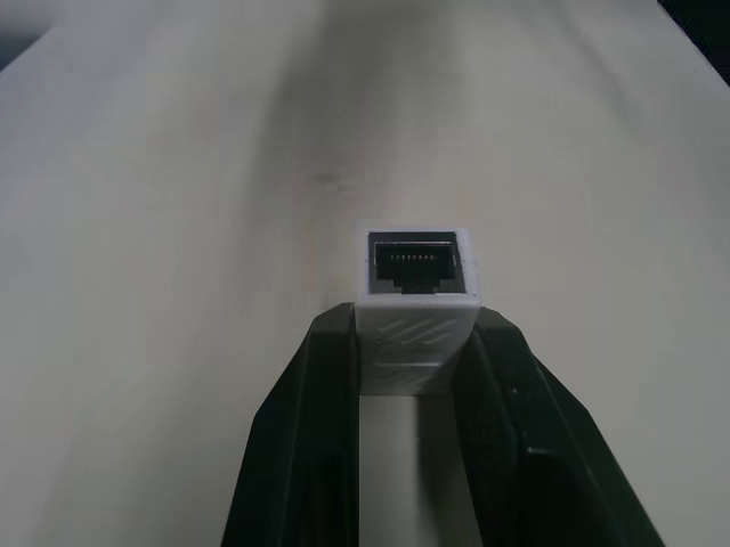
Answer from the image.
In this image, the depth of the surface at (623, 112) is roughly 0.177 m.
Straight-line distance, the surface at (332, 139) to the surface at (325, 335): 0.101 m.
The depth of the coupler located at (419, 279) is 0.079 m.
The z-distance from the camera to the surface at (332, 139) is 0.160 m.
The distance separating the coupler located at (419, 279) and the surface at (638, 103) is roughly 0.162 m.
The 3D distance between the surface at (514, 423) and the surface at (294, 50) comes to 0.192 m.
